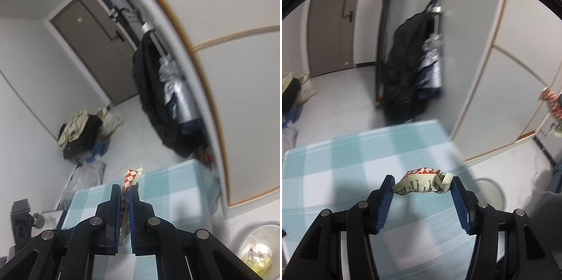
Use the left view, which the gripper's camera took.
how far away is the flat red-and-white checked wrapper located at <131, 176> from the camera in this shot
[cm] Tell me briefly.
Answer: The flat red-and-white checked wrapper located at <131, 176> sits 14.3 cm from the camera.
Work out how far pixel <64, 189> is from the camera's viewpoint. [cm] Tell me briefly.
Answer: The distance from the camera to pixel <64, 189> is 129.8 cm.
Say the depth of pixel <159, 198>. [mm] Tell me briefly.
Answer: The range from the camera to pixel <159, 198> is 367 mm.
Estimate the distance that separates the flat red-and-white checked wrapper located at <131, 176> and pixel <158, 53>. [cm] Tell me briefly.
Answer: Straight-line distance, the flat red-and-white checked wrapper located at <131, 176> to pixel <158, 53>: 40.0 cm.
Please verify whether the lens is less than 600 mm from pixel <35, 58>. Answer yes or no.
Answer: No.
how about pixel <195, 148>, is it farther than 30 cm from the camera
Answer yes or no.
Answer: Yes.
